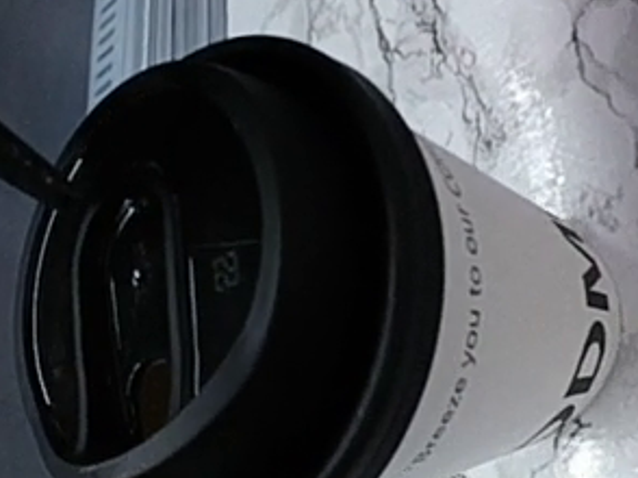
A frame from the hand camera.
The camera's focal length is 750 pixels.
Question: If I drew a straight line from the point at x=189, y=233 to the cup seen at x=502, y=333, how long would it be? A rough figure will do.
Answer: 0.05 m

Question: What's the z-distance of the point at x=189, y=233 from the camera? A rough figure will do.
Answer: 0.11 m

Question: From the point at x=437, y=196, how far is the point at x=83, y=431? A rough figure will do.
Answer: 0.06 m

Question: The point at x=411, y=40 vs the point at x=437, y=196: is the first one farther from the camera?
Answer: yep

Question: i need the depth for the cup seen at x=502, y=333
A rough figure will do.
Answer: 0.12 m

